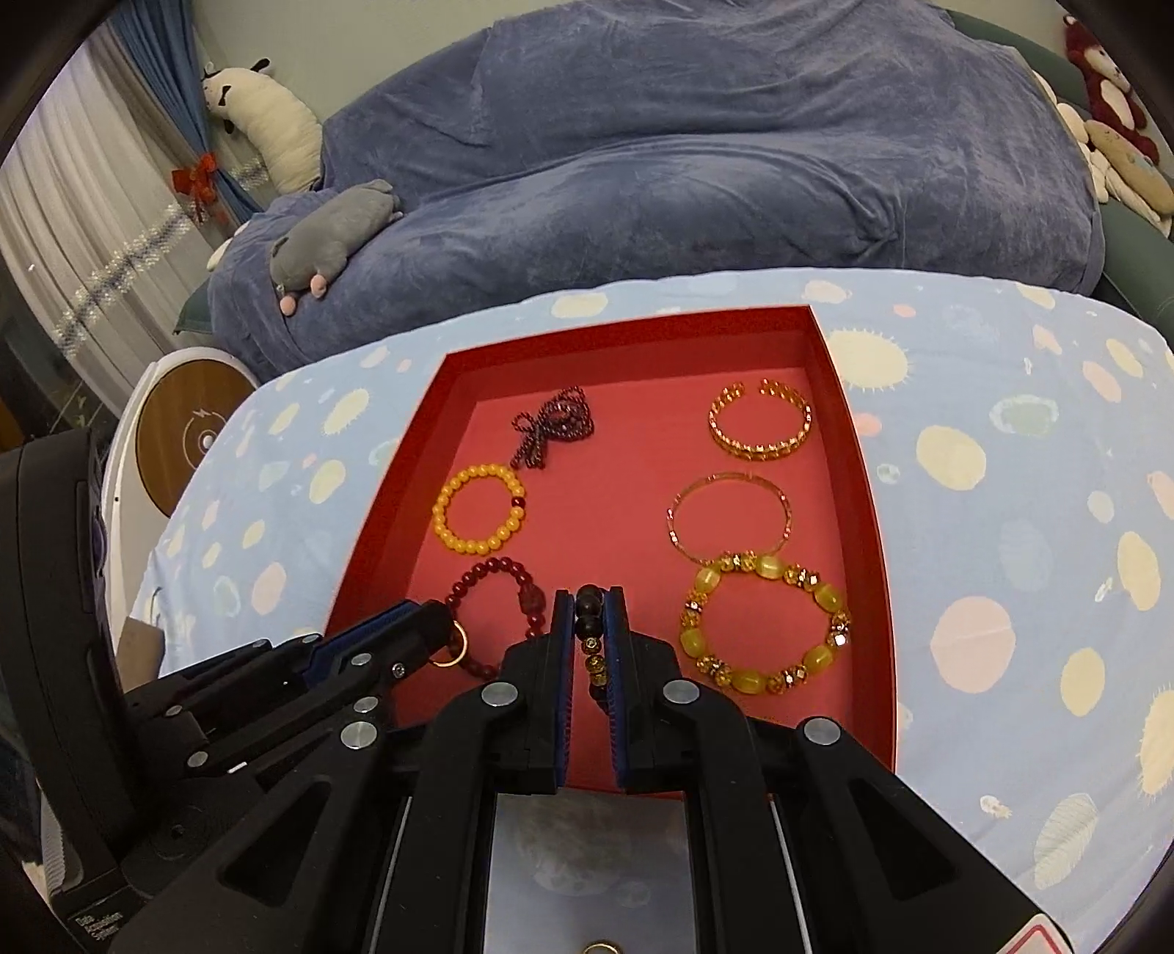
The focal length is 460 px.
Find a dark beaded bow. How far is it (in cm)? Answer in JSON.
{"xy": [564, 419], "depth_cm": 28.2}
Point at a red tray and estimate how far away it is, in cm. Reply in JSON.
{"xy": [650, 376], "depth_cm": 28.6}
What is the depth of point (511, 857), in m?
0.150
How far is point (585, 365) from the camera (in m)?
0.288
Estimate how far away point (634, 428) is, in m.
0.270
